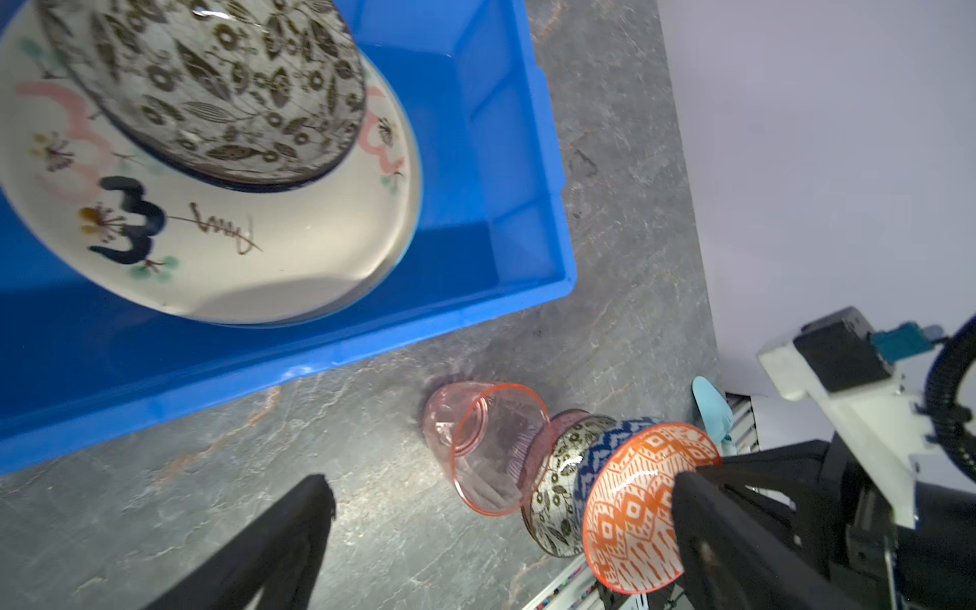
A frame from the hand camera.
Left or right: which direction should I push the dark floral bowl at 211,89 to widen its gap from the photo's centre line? left
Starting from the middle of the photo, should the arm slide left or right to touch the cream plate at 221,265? left
